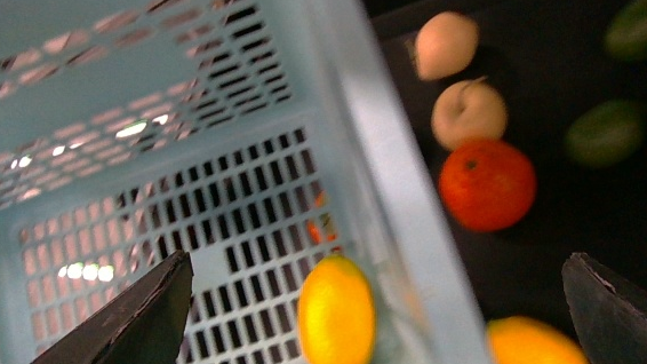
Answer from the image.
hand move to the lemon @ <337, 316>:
Left 1 cm, then down 18 cm, then forward 14 cm
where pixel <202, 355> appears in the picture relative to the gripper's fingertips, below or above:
Below
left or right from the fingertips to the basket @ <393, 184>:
Right
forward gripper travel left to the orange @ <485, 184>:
31 cm
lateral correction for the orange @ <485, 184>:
Right
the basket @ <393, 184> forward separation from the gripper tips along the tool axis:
7 cm
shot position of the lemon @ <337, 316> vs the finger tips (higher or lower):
Lower
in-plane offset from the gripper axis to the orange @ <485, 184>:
Right 14 cm, then down 18 cm
